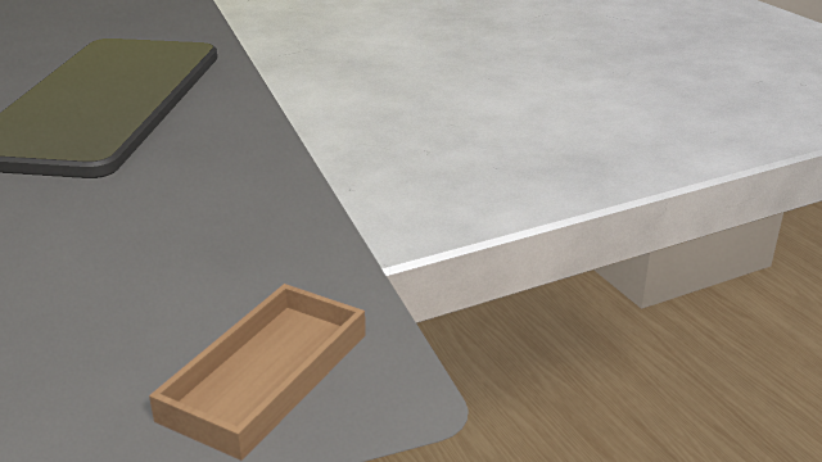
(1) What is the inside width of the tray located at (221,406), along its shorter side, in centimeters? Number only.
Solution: 3
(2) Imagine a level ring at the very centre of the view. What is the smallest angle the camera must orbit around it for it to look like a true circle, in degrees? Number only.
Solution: 59
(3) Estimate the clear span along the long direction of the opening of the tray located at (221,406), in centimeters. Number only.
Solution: 6
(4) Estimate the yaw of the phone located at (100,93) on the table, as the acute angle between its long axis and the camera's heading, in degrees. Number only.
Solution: 8
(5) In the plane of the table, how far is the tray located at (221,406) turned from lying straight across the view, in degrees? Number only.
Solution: 61
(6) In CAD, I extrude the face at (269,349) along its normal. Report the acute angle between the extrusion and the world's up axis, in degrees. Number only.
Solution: 0
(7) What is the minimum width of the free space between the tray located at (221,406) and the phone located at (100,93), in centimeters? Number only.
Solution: 13
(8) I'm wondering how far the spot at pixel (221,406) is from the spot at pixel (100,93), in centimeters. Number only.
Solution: 25
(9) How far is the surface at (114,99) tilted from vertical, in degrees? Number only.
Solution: 90
